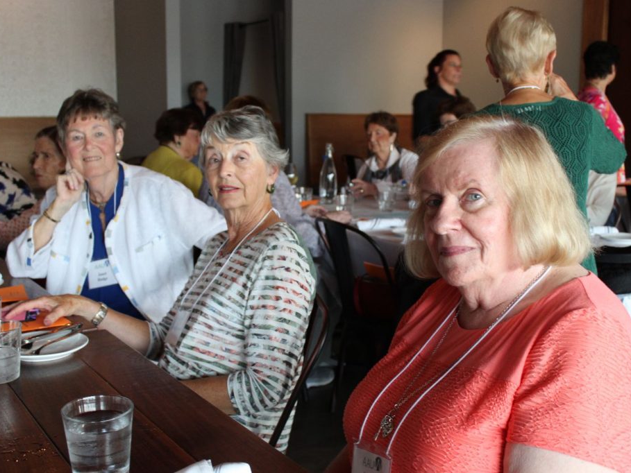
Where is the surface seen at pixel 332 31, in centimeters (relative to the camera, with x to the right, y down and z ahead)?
(20, -250, 870)

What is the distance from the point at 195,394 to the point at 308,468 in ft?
4.74

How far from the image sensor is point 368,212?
4.34m

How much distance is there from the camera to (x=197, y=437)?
47.0 inches

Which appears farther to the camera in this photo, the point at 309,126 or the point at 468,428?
the point at 309,126

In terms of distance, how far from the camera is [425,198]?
1287 millimetres

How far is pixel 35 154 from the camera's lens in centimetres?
385

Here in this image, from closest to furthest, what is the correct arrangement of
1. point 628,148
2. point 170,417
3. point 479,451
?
point 479,451
point 170,417
point 628,148

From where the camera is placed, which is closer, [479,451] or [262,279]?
[479,451]

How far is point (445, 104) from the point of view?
4.84m

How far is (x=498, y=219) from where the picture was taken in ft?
3.88

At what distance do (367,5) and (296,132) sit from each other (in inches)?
73.8

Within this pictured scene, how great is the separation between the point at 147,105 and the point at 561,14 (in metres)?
5.15

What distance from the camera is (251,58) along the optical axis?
11.3 m

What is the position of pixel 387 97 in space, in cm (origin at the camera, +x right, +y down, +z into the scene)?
(94, -182, 932)

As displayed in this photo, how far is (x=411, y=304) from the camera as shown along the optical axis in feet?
8.45

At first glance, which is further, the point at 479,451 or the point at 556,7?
the point at 556,7

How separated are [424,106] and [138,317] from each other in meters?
4.27

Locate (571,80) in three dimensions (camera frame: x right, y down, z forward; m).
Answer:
(2.80, -1.70, 7.77)

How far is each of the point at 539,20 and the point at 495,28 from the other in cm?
14

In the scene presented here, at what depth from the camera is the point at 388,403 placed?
4.17 feet

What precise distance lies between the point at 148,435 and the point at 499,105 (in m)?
1.51

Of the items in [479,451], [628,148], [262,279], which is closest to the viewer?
[479,451]
